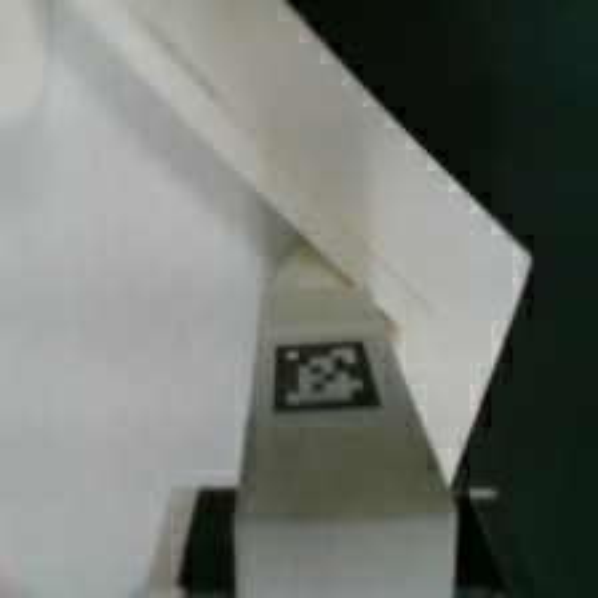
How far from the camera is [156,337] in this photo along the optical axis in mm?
148

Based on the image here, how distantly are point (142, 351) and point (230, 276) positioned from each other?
1.38 inches

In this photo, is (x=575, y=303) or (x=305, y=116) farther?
(x=575, y=303)

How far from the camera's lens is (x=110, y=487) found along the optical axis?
0.511 ft

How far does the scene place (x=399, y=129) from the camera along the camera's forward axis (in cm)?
11.2

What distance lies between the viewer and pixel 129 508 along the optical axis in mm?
157

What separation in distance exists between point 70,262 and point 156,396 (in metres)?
0.04

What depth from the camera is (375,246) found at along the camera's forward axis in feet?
0.38

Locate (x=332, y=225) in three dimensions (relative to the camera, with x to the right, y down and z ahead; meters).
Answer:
(0.008, -0.011, 0.115)

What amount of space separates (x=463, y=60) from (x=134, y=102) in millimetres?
106

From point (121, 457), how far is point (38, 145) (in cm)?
6.6

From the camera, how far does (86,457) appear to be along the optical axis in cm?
15.4

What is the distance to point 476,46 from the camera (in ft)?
0.45

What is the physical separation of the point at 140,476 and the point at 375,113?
111mm

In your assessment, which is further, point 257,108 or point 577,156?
point 577,156

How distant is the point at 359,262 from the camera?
0.12m

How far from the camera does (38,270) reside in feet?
0.47

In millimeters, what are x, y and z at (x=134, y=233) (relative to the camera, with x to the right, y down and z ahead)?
(-57, -11, 142)

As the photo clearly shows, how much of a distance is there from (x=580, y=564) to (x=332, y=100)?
0.14 meters

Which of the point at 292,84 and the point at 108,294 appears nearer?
the point at 292,84

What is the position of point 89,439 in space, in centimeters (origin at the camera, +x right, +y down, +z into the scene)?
(-7.7, 2.9, 15.3)
